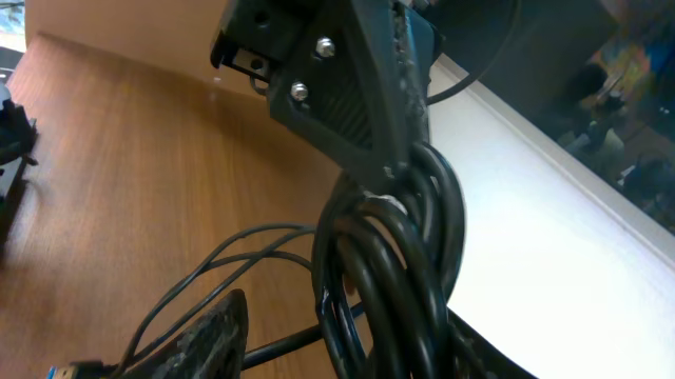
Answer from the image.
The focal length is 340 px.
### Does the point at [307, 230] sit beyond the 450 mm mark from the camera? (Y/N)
Y.

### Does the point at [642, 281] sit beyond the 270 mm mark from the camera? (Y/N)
Y.

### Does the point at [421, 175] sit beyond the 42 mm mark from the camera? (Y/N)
Y.

